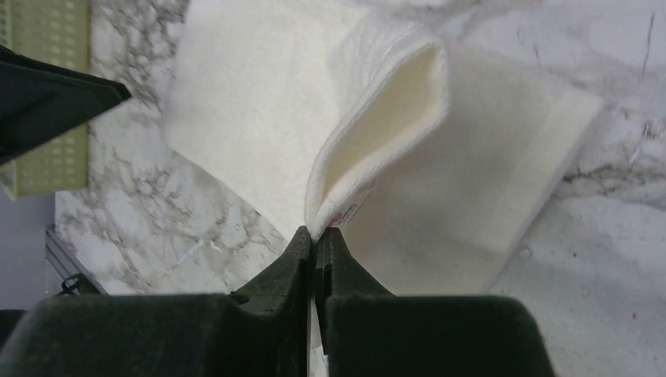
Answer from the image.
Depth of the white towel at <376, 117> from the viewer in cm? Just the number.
13.8
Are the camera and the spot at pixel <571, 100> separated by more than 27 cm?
no
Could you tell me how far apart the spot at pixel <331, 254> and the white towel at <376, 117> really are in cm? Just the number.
6.1
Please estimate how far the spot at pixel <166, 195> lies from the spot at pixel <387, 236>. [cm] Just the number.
27.4
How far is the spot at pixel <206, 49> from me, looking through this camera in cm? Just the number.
28.5
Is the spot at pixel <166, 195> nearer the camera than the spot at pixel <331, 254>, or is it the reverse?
spot at pixel <331, 254>
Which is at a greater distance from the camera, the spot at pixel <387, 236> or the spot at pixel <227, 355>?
spot at pixel <387, 236>
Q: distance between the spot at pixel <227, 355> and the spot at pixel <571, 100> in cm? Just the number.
17.4
